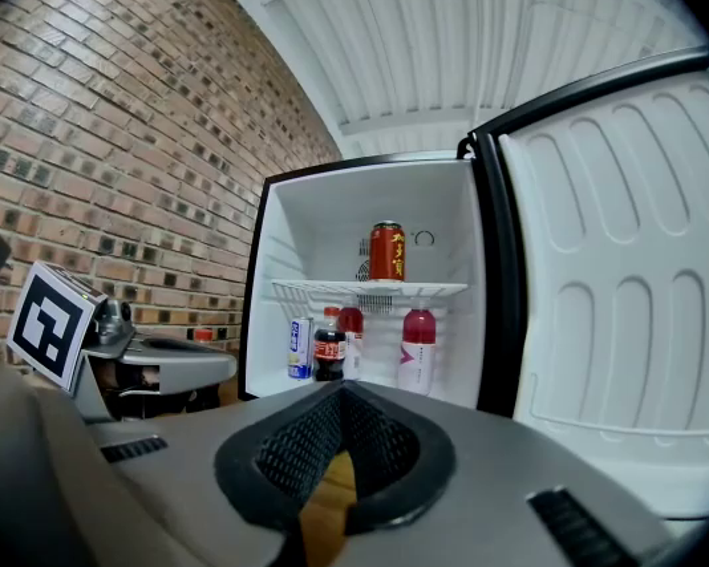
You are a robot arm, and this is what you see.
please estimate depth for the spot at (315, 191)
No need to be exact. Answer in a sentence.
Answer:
The spot at (315, 191) has a depth from the camera of 15 in.
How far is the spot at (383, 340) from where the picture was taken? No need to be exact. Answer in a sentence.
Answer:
As far as I can tell, the spot at (383, 340) is 18 in from the camera.
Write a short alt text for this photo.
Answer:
A gripper faces an open mini fridge holding a few canned and bottled drinks beside a brick wall.
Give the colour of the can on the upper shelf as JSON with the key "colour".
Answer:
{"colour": "red"}
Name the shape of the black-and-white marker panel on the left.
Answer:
Square
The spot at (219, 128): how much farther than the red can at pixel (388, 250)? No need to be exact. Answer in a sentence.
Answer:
How much farther the spot at (219, 128) is than the red can at pixel (388, 250) from the camera: 9 in.
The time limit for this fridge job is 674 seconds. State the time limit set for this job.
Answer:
The time limit for this job is 674 seconds.
